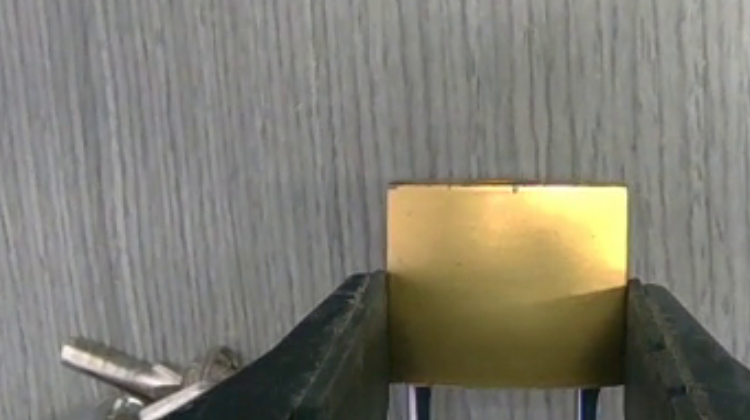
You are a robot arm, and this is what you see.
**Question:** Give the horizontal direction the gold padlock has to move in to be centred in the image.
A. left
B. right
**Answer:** A. left

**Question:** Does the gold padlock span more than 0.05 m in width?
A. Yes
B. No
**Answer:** B. No

